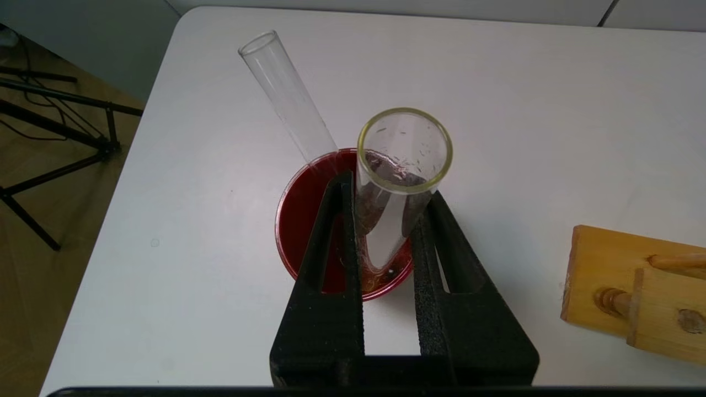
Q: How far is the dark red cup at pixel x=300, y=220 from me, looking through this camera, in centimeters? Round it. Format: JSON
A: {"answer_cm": 22}
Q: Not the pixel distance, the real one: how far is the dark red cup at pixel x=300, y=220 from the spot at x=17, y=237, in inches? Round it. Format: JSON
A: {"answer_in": 69}
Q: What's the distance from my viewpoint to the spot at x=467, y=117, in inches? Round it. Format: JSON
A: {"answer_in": 11}
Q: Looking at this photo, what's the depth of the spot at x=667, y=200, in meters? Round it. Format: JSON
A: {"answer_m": 0.24}
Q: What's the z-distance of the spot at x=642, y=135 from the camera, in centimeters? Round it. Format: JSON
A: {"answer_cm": 25}
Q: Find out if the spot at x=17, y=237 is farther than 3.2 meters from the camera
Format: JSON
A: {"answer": false}
